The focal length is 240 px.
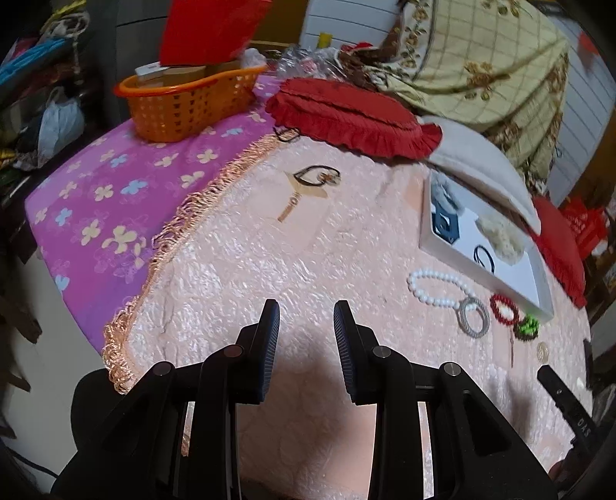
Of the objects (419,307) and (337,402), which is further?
(419,307)

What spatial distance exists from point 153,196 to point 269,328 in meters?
0.28

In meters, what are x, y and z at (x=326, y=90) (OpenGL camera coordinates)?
(0.045, 0.336, -0.409)

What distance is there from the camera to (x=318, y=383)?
0.17 m

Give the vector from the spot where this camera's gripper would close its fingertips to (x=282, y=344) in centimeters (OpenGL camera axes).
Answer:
(-1.9, -4.4, -6.0)

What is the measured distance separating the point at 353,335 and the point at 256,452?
138 mm

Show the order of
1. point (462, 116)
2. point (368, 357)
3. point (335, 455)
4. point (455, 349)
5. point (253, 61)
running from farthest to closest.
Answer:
point (462, 116) → point (253, 61) → point (455, 349) → point (335, 455) → point (368, 357)

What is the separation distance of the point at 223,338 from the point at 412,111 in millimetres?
954

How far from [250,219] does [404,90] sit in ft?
2.73

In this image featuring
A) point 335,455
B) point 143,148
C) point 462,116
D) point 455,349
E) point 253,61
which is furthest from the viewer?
point 462,116

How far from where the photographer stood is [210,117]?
394 mm

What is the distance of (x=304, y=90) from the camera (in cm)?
41.3

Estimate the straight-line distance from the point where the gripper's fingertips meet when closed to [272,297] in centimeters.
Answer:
9.1

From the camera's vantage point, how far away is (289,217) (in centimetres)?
28.3

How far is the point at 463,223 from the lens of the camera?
0.36 metres

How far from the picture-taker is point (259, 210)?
0.28 m

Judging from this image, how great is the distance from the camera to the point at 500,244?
0.32 meters

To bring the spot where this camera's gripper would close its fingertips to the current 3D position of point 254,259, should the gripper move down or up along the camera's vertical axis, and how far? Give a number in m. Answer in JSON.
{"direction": "up", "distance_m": 0.027}

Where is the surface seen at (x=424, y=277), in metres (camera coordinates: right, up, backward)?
(0.147, -0.031, -0.266)

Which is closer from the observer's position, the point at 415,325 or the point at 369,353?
the point at 369,353

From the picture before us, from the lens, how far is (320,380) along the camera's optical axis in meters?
0.18

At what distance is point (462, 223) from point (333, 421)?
1.256ft

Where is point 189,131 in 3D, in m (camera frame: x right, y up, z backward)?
(-0.213, 0.223, -0.361)

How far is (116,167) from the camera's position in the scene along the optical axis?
296 millimetres

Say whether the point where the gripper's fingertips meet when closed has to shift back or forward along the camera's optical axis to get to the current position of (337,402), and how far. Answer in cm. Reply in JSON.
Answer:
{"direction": "forward", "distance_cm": 3.6}

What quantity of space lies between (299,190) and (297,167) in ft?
0.19

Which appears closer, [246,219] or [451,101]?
[246,219]
